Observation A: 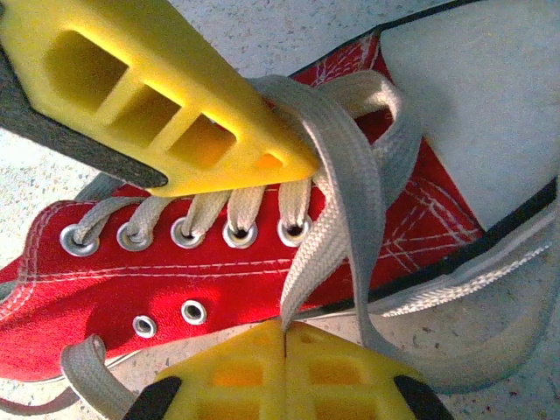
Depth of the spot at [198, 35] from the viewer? 6.5 centimetres.
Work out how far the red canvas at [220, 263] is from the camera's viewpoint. 9.6 centimetres.
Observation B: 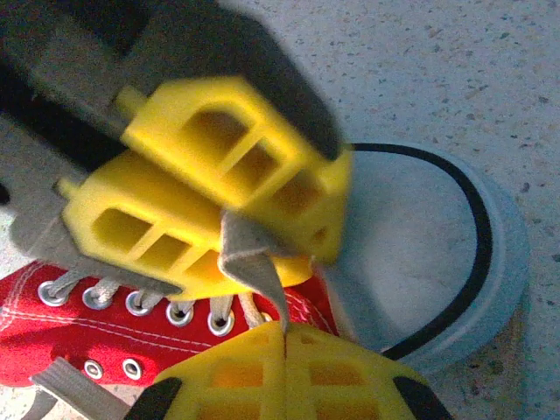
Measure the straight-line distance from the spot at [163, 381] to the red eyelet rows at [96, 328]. 7.4 centimetres.
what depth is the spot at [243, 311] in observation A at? 9.8 centimetres.
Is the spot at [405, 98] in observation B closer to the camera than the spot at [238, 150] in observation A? No.
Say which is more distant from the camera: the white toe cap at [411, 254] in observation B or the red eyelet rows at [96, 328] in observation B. The red eyelet rows.
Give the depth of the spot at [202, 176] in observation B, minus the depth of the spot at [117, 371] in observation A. -9.3 centimetres.
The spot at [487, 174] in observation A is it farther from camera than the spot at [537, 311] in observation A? No.
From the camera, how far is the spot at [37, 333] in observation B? 12.7 centimetres.
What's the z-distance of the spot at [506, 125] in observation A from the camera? 7.4 centimetres.
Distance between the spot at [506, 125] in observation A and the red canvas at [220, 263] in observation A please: 7.7 centimetres.
